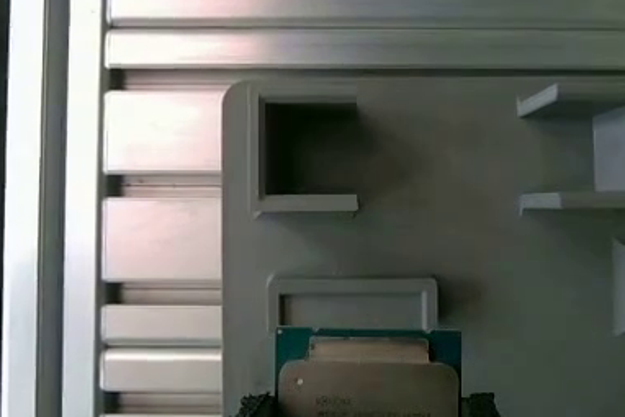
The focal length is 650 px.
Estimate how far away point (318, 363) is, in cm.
14.8
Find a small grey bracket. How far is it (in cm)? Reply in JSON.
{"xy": [336, 303], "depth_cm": 22.0}
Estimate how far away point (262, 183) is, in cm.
19.7
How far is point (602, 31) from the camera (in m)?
0.244
